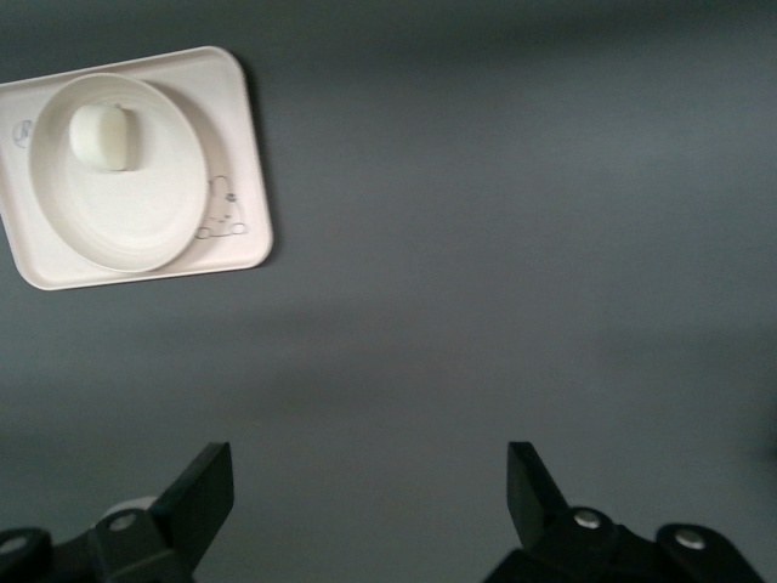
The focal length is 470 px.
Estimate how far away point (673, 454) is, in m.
0.50
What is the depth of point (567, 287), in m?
0.47
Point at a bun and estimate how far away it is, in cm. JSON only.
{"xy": [103, 134], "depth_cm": 45.6}
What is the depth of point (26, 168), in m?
0.52
